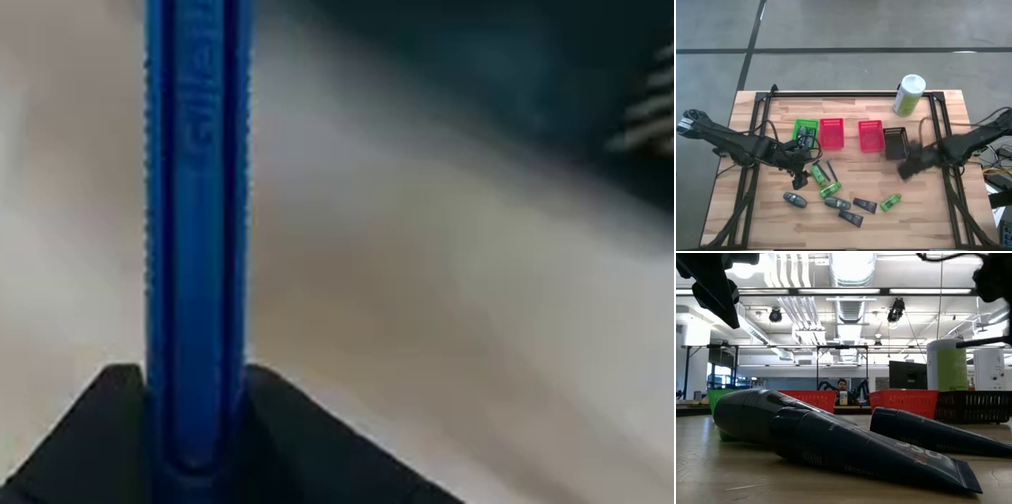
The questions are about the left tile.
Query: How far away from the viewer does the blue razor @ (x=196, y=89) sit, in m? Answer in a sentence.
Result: The estimated depth of the blue razor @ (x=196, y=89) from the camera is 0.094 m.
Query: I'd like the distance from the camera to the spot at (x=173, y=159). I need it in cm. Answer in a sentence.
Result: Relative to the camera, the spot at (x=173, y=159) sits at a depth of 9.4 cm.
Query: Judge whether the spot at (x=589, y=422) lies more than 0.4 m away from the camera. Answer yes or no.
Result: No.
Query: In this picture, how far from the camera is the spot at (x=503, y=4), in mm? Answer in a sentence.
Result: Seen from the camera, the spot at (x=503, y=4) lies at a depth of 216 mm.
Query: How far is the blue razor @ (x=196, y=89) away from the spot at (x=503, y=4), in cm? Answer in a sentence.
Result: The blue razor @ (x=196, y=89) and the spot at (x=503, y=4) sit about 13.7 cm from each other.
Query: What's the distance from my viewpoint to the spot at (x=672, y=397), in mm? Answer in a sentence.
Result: Measured from the camera, the spot at (x=672, y=397) is 222 mm away.
